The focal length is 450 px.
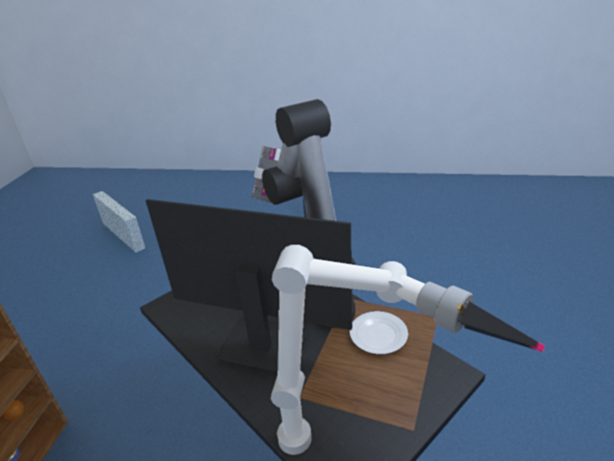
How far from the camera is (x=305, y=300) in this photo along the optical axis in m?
1.128

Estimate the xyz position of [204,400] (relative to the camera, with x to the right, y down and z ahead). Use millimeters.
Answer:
(-463, 766, 2061)

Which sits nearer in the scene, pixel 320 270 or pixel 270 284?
pixel 320 270

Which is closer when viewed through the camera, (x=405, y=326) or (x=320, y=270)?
(x=320, y=270)

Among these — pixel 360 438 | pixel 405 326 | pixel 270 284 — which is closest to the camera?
pixel 360 438

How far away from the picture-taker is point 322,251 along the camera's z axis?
102.7 centimetres

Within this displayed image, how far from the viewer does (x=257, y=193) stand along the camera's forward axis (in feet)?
4.763

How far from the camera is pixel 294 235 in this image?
3.373 ft

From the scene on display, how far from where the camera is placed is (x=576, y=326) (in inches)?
89.26

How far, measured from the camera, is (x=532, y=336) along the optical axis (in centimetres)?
223.8

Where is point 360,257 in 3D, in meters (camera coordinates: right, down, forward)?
(0.342, 0.173, 2.883)

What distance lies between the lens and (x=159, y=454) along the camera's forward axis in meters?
1.858

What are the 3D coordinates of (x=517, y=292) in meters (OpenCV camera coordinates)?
(1.186, 0.348, 2.513)

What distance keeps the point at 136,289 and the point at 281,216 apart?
2.038 meters

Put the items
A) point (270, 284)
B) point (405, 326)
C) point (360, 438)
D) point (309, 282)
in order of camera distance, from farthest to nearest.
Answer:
point (405, 326)
point (270, 284)
point (360, 438)
point (309, 282)

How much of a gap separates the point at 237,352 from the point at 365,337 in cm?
35.6

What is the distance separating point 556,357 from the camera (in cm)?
211.8

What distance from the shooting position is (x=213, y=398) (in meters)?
2.065

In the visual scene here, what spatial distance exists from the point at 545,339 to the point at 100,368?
2.199 metres

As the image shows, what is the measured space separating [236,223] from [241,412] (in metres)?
0.457

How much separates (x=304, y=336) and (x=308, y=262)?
1.925 ft

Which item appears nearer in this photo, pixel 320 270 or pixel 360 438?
pixel 320 270

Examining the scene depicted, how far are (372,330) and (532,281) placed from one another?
5.613 ft
